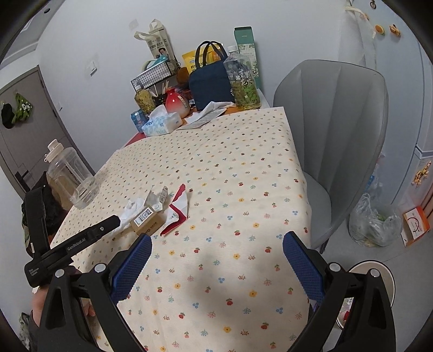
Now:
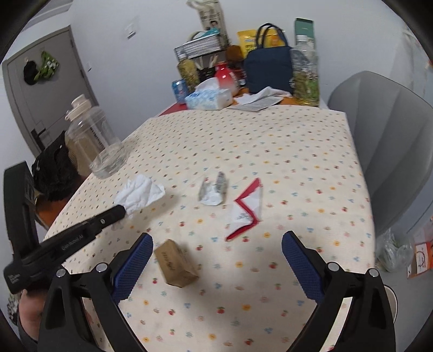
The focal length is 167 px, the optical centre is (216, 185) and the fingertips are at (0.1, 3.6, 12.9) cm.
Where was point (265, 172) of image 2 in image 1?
[196, 178]
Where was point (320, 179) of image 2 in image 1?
[244, 174]
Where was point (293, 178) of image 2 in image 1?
[219, 178]
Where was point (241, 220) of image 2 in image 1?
[173, 219]
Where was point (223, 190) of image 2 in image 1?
[163, 200]
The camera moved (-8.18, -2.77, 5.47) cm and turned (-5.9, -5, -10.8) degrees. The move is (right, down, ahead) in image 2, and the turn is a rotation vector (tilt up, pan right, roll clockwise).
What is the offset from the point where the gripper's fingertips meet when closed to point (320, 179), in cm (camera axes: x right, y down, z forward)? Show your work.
Match in image 1: (244, 174)
Lens distortion: too large to triangulate
Depth by eye ≈ 21.9 cm
Right of the camera ≈ 16.0 cm
Down from the camera ≈ -0.9 cm
From the fingertips = (right, down, depth) - fingertips = (16.0, -0.9, 21.9) - (0.1, 3.6, 12.9) = (15.9, -4.5, 9.0) cm
Would the fingertips close on that exact spot? no
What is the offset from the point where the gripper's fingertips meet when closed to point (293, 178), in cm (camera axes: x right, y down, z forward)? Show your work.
Match in image 1: (219, 178)
Lens distortion: too large to triangulate
Depth by eye ≈ 23.4 cm
Right of the camera ≈ 11.7 cm
Down from the camera ≈ -1.1 cm
From the fingertips = (right, down, depth) - fingertips = (11.7, -1.1, 23.4) - (0.1, 3.6, 12.9) = (11.6, -4.7, 10.5) cm
Would the fingertips close on that exact spot? no
